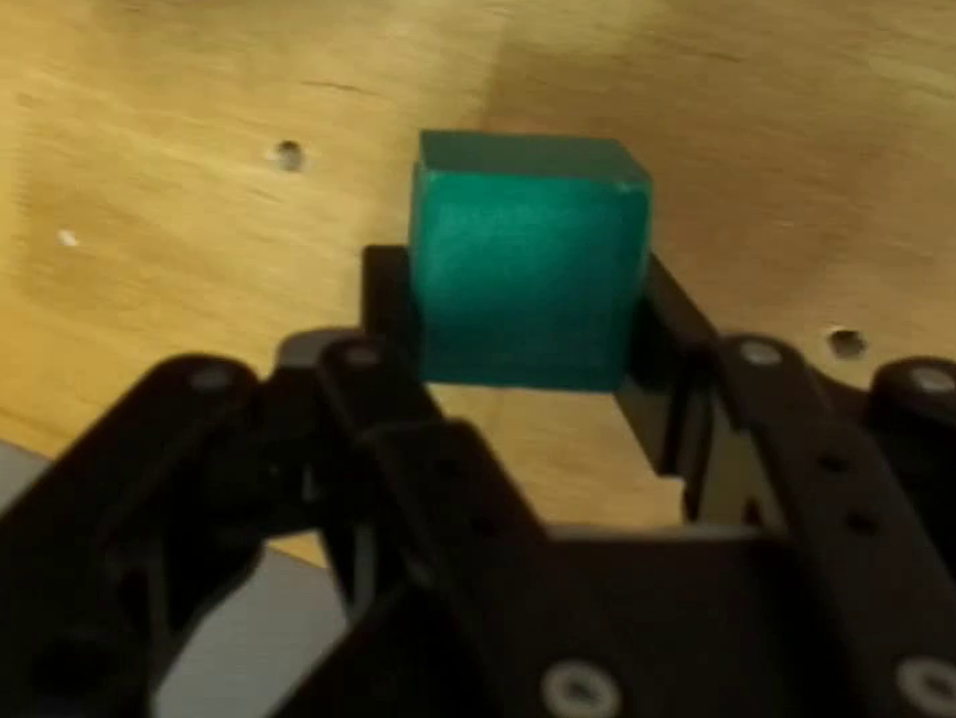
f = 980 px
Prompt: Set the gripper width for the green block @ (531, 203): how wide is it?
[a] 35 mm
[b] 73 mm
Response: [a]

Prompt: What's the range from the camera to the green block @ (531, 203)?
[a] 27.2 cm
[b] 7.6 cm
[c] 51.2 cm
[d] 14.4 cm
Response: [d]

